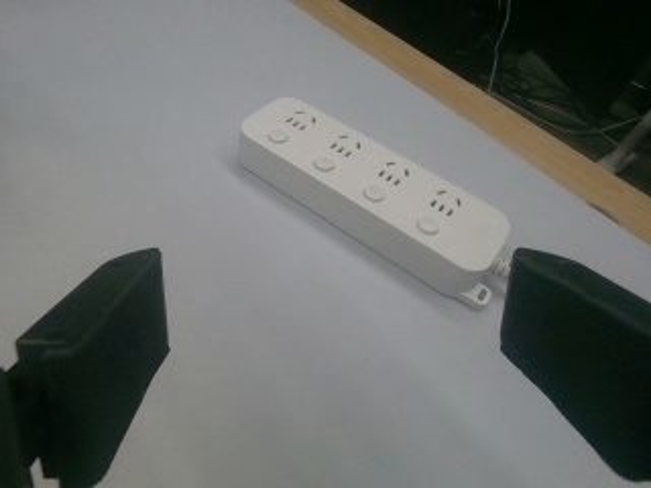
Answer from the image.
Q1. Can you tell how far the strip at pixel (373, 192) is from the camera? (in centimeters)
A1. It's 30.0 centimeters away.

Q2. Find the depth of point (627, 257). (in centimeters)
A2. Around 35.6 centimeters.

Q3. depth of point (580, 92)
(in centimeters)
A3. Looks like 169.7 centimeters.

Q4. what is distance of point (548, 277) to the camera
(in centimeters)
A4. Maybe 8.9 centimeters.

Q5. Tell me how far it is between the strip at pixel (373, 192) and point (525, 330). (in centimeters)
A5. roughly 21.1 centimeters

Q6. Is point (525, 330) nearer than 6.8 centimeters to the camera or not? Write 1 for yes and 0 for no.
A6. 0

